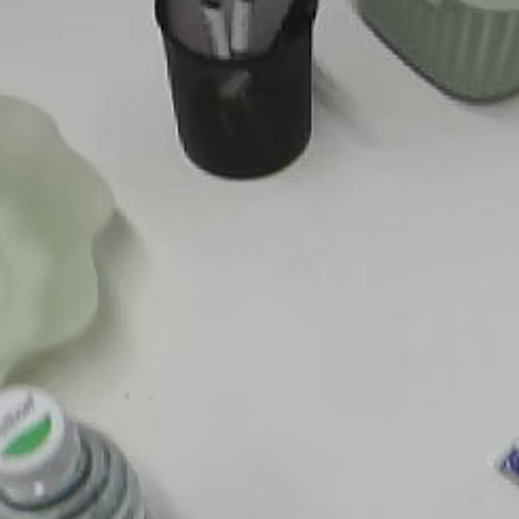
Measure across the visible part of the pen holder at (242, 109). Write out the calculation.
Real size ≈ 7.2 cm
Edge pixels: (170, 74), (310, 55)
Size in the image = √((310 - 170)² + (74 - 55)²) = 141 px
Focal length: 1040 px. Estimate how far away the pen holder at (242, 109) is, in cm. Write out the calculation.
Depth = focal length · real size / size in the image = 1040 · 7.2 / 141 = 53.1 cm
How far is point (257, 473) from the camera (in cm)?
50.8
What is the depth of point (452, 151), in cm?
58.7
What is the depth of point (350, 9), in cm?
63.8
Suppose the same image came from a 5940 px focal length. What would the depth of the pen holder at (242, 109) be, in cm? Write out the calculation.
Depth = focal length · real size / size in the image = 5940 · 7.2 / 141 = 303.3 cm
